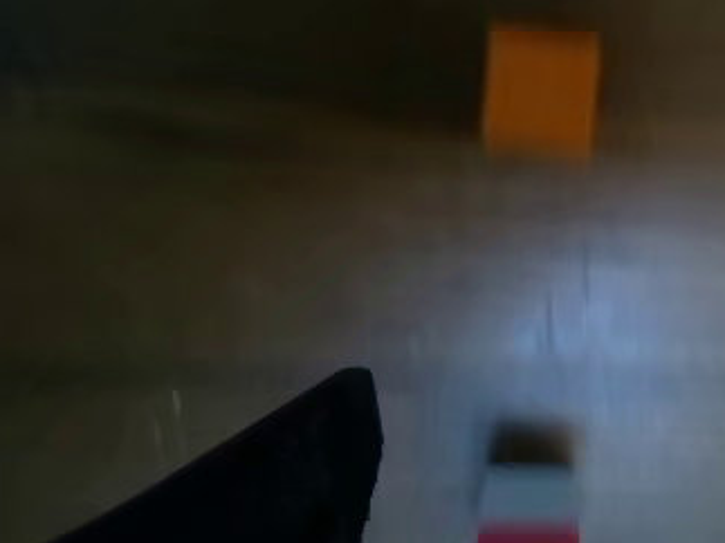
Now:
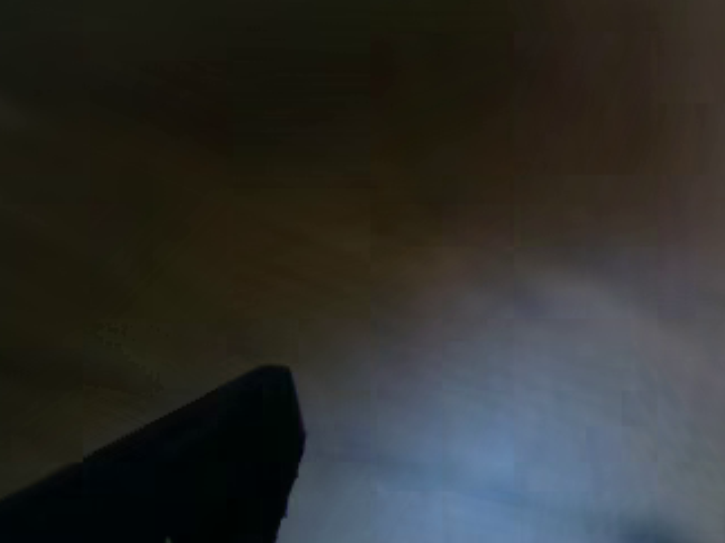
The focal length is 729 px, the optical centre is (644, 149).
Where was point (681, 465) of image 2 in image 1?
[452, 279]
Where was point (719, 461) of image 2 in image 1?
[504, 261]
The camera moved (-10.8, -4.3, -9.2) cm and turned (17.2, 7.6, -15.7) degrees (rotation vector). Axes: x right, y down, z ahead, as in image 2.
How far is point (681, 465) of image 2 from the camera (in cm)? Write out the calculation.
Match in image 1: (452, 279)
Lens distortion: small
Corrected for the turn = (452, 279) rotated by (-17.2, -7.6, 15.7) degrees = (254, 453)
Disparity in x = 254 - 681 = -427 px
Pixels from centre = 254 - 644 = -390 px
Depth = (focal length * move right - pixels from centre * move ahead) / disparity = (729 * (-10.8) - (-390) * (-9.2)) / (-427) = (-7873.2 - 3588) / (-427) = -11461.2 / (-427) = 26.8 cm
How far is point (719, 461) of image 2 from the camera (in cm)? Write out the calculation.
Match in image 1: (504, 261)
Lens distortion: small
Corrected for the turn = (504, 261) rotated by (-17.2, -7.6, 15.7) degrees = (322, 446)
Disparity in x = 322 - 719 = -397 px
Pixels from centre = 322 - 644 = -322 px
Depth = (focal length * move right - pixels from centre * move ahead) / disparity = (729 * (-10.8) - (-322) * (-9.2)) / (-397) = (-7873.2 - 2962.4) / (-397) = -10835.6 / (-397) = 27.3 cm
